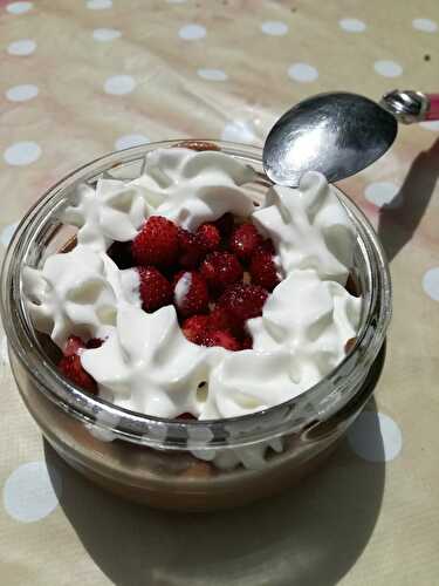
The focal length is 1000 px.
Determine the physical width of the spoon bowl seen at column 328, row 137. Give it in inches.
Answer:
1.0 in wide.
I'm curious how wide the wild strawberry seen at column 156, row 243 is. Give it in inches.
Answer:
Somewhere near 0.5 in.
